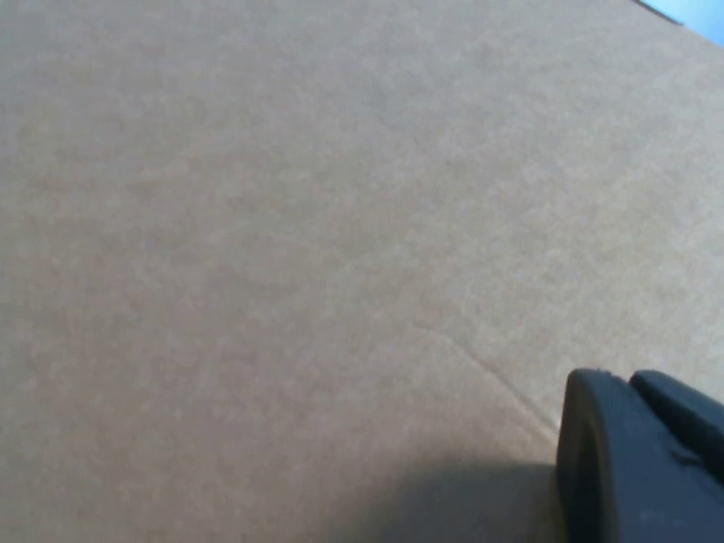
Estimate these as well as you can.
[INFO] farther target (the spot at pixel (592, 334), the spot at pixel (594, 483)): The spot at pixel (592, 334).
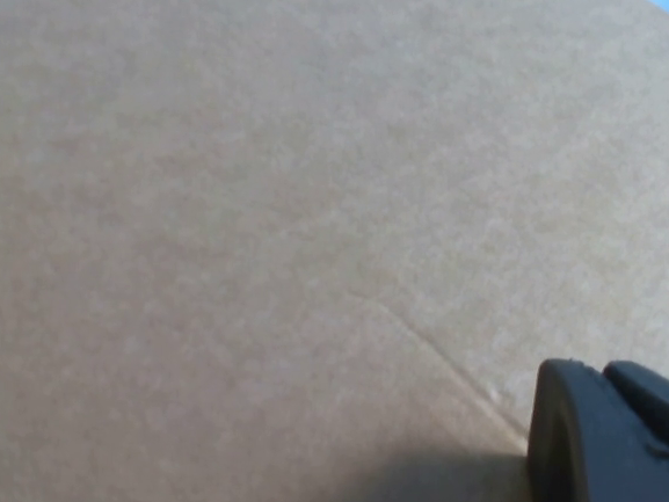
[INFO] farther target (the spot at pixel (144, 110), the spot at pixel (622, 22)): The spot at pixel (622, 22).
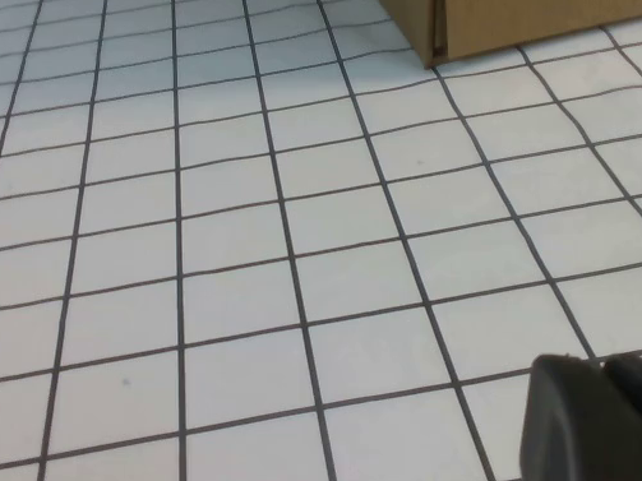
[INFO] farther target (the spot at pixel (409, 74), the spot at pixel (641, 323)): The spot at pixel (409, 74).
